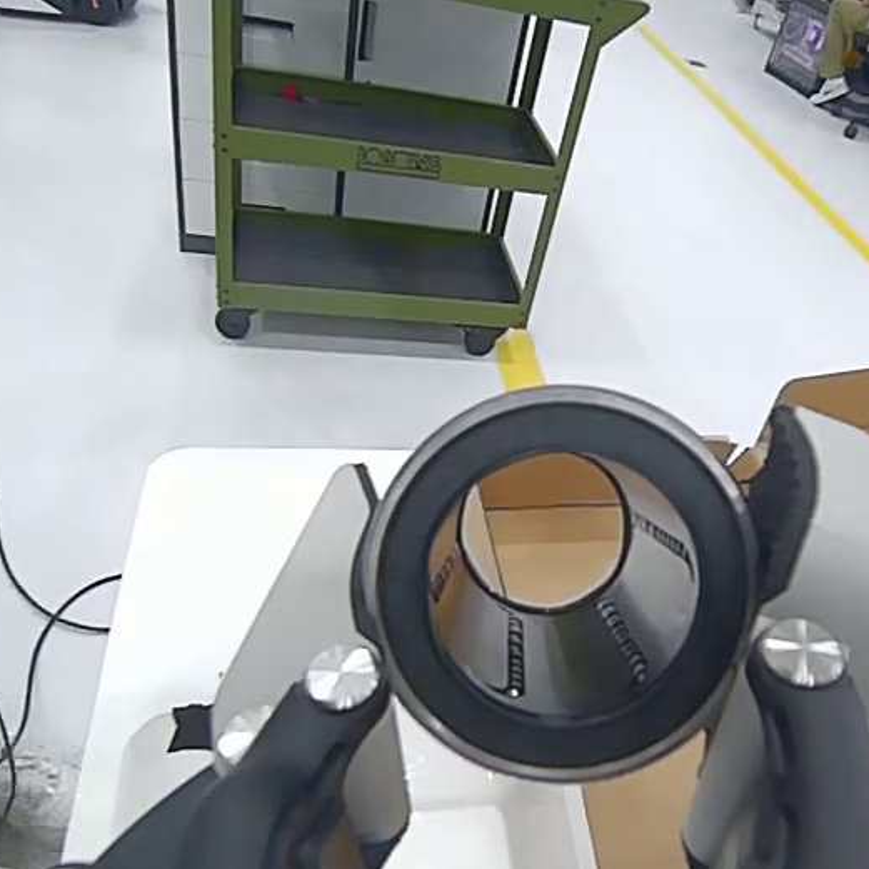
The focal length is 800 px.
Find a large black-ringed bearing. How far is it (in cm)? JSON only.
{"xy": [632, 441], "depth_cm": 10.5}
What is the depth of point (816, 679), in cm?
8.3
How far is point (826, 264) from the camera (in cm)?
241.7
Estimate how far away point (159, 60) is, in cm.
267.2
